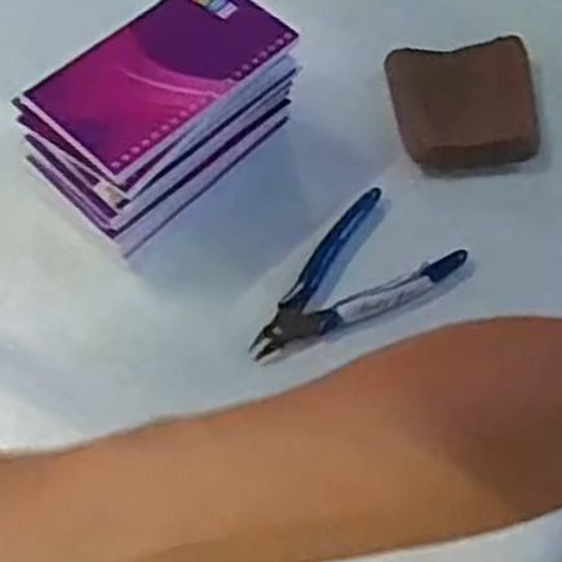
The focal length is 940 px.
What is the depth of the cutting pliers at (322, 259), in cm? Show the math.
Edge pixels: (249, 350), (468, 253)
Real size across the line of sight ≈ 13.0 cm
Apparent size = √((468 − 249)² + (350 − 253)²) = 240 px
Depth = focal length × real size / apparent size = 940 × 13.0 / 240 = 50.9 cm
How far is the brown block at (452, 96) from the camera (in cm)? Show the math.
Edge pixels: (394, 114), (536, 97)
Real size across the line of sight ≈ 8.8 cm
Apparent size = √((536 − 394)² + (114 − 97)²) = 143 px
Depth = focal length × real size / apparent size = 940 × 8.8 / 143 = 57.8 cm
